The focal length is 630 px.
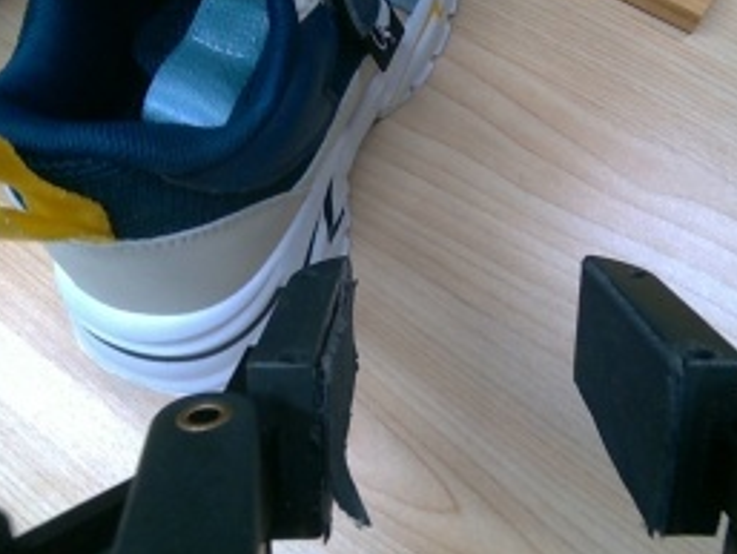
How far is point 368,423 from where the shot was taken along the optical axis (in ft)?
0.644

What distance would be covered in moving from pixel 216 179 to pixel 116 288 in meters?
0.044

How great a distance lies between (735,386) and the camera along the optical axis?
6.9 cm

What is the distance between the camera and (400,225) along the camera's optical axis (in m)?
0.213

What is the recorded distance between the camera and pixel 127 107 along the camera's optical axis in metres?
0.168

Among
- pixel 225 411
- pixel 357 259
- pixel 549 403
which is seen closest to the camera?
pixel 225 411

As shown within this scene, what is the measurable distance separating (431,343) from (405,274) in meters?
0.025

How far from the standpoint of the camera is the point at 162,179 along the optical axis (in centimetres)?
12.4

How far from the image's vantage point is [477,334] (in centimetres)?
20.0

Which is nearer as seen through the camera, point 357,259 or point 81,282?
point 81,282

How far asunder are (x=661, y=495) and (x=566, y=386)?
4.79 inches

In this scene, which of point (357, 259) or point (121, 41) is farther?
point (357, 259)

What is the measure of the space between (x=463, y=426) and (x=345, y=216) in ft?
0.254

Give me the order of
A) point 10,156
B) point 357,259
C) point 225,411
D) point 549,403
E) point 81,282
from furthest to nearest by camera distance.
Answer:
point 357,259
point 549,403
point 81,282
point 10,156
point 225,411

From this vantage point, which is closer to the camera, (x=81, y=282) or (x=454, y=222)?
(x=81, y=282)

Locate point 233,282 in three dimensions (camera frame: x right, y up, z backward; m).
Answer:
(-0.035, -0.001, -0.166)

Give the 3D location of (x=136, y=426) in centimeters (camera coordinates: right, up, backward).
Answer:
(-7.3, -4.7, -20.4)

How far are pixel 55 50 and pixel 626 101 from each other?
0.586 ft

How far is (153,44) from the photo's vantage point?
0.173 metres

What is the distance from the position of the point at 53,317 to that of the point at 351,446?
0.361 feet

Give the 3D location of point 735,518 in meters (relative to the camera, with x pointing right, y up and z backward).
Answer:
(0.042, -0.028, -0.069)

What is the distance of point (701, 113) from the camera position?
211mm

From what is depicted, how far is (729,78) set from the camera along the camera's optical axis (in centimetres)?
21.4
